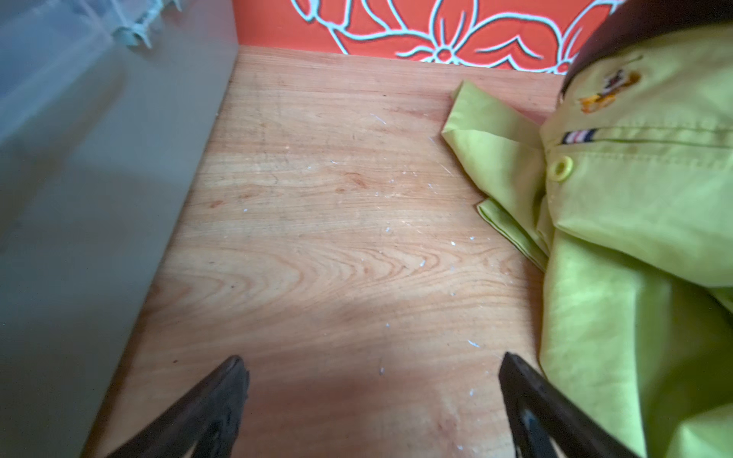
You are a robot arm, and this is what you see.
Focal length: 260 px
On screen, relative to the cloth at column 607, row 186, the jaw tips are lower.
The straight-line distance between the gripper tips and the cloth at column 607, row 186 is 0.155 m.
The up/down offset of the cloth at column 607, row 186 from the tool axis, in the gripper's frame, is 0.041 m up.
